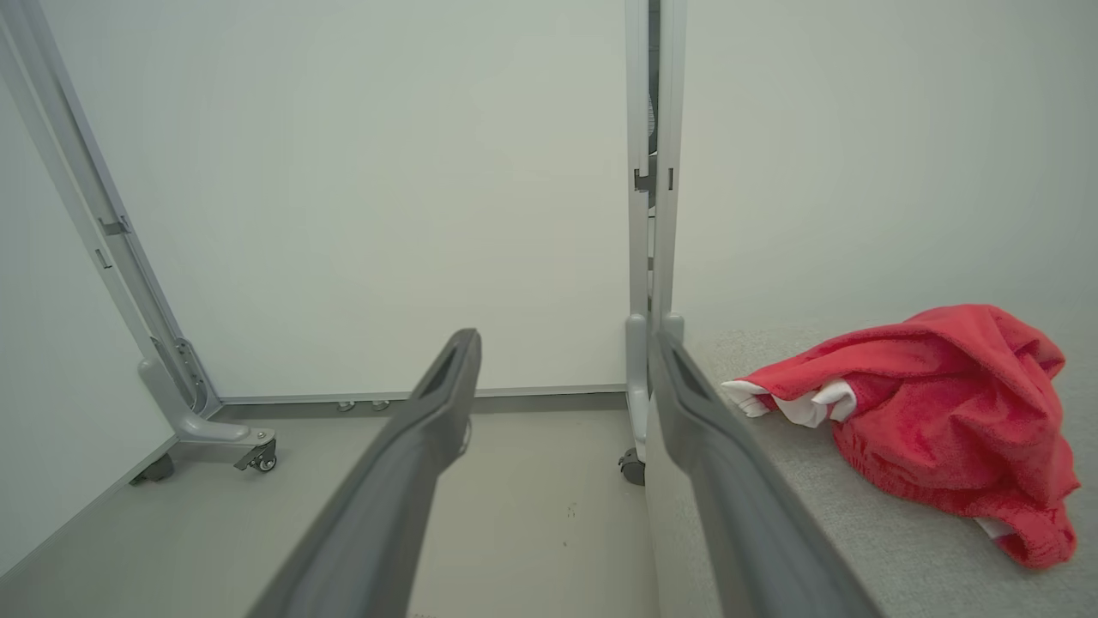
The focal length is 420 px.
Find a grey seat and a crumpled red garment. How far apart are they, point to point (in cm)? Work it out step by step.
Grey seat: at (892, 536), depth ≈ 23.9 cm
Crumpled red garment: at (944, 428), depth ≈ 22.0 cm
Offset across the image ≈ 7.0 cm
Depth offset = 23.9 − 22.0 = 1.9 cm
Straight-line distance = √(offset across the image² + depth offset²) = √(7.0² + 1.9²) = 7.3 cm
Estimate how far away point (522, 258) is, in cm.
76.6
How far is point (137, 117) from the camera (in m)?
0.695
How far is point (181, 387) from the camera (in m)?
0.860
